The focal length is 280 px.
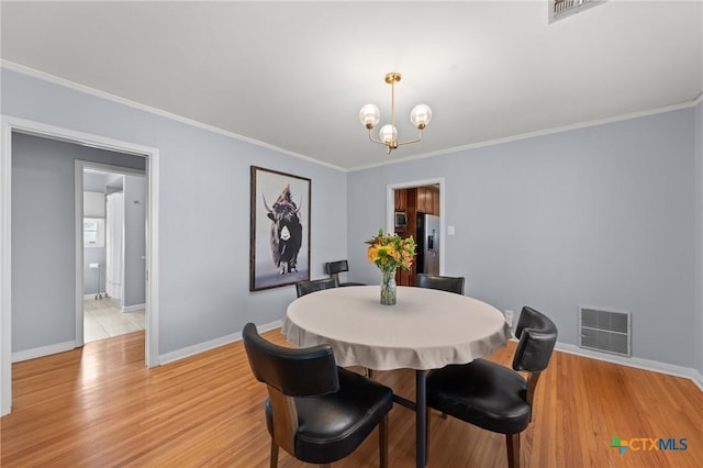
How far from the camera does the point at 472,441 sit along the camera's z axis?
5.67 feet

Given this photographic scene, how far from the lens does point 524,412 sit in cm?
131

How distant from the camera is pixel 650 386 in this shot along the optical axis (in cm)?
234

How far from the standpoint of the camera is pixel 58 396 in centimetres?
213

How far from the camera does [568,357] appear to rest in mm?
2896

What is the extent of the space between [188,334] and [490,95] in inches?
144

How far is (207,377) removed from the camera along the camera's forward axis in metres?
2.48

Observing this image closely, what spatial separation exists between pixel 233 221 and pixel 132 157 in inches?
66.6

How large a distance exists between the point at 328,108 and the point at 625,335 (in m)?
3.61

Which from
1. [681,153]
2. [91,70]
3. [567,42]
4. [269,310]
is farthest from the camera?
[269,310]

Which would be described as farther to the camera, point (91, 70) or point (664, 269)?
point (664, 269)

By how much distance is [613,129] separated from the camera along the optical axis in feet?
9.18

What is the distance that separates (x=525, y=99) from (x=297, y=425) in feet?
9.54

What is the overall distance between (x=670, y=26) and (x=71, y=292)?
5.37m

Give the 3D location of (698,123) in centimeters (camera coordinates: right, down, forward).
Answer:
(299, -95, 241)

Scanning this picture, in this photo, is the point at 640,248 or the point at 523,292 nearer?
the point at 640,248

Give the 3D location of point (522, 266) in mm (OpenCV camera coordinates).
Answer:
(2013, 382, 3289)

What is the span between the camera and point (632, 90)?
2270 millimetres

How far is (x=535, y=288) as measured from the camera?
10.5 feet

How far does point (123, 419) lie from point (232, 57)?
8.37ft

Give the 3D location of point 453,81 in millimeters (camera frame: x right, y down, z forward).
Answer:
(778, -1165, 2137)

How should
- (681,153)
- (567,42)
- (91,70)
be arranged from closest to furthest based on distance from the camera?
(567,42) < (91,70) < (681,153)
